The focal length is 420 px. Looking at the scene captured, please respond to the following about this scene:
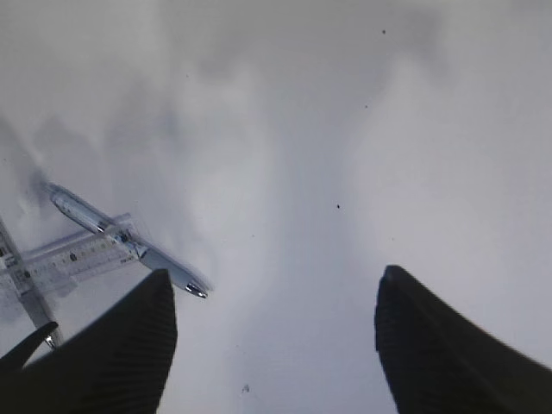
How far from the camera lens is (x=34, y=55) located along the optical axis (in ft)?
1.01

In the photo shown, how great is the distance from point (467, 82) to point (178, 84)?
17.9cm

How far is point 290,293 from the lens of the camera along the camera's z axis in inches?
11.82

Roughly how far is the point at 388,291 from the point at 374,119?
16.8 centimetres

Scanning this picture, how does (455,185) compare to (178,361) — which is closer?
(455,185)

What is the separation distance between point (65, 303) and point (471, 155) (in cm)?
32.8

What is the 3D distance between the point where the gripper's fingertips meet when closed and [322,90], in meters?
0.17

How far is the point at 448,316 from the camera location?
9.0cm

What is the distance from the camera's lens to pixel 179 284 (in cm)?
31.1

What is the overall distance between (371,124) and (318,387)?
0.636 ft

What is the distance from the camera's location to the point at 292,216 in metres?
0.29

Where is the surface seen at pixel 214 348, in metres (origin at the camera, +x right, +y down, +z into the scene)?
(-0.049, 0.121, 0.327)

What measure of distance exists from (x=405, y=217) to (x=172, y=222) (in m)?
0.16

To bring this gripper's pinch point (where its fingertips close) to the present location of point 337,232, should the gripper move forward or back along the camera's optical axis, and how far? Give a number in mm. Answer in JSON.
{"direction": "forward", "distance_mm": 159}

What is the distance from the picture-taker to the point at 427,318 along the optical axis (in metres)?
0.09

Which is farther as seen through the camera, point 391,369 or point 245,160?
point 245,160

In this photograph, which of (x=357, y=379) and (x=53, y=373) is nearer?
(x=53, y=373)

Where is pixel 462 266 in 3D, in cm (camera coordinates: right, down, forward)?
(11.5, 4.7, 26.5)

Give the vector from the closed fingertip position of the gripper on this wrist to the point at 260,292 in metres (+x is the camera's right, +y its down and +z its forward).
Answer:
(-0.012, 0.048, 0.185)

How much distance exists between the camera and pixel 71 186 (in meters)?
0.33

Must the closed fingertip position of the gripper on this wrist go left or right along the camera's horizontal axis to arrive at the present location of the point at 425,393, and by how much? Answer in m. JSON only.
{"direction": "right", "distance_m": 0.032}

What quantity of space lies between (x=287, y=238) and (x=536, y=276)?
15.3 centimetres

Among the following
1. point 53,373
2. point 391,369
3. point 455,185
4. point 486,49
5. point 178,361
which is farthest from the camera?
point 178,361

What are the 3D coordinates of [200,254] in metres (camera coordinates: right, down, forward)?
(-0.057, 0.047, 0.312)

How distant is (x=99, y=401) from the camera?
2.84 inches

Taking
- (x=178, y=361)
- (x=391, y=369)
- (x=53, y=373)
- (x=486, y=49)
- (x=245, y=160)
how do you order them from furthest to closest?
(x=178, y=361) → (x=245, y=160) → (x=486, y=49) → (x=391, y=369) → (x=53, y=373)

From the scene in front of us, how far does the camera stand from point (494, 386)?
0.214 feet
